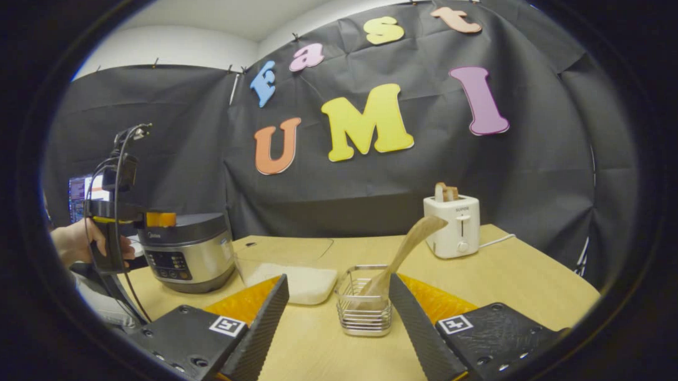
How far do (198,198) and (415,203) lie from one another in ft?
3.70

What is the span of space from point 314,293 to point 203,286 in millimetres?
278

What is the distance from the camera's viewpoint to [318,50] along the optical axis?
906 millimetres

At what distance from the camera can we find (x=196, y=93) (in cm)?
92.7

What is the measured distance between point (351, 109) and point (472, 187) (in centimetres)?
58.4

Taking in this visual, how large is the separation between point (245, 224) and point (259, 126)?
2.176 feet

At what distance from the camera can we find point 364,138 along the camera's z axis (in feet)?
2.53

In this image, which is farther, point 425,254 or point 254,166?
point 254,166

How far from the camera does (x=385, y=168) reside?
2.410 feet

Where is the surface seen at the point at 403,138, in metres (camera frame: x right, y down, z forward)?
(0.231, -0.216, 0.691)

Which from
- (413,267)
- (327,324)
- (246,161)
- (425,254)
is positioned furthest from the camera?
(246,161)

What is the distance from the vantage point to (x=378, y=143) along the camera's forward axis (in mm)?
743

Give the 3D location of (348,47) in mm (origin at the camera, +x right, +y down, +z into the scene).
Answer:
(54, -832, 805)

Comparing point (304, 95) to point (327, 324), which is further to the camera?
point (304, 95)

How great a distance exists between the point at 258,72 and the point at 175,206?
1118 millimetres

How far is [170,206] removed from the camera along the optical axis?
2.668ft

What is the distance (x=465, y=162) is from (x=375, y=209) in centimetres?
38.7

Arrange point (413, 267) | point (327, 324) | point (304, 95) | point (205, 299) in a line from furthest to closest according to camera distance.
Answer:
point (304, 95)
point (413, 267)
point (205, 299)
point (327, 324)

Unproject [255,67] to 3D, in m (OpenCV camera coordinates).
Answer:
(-0.596, -1.041, 1.151)

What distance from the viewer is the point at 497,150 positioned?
535 mm

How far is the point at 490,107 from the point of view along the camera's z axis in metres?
0.51

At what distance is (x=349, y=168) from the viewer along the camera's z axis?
31.82 inches

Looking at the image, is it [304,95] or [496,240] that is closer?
[496,240]
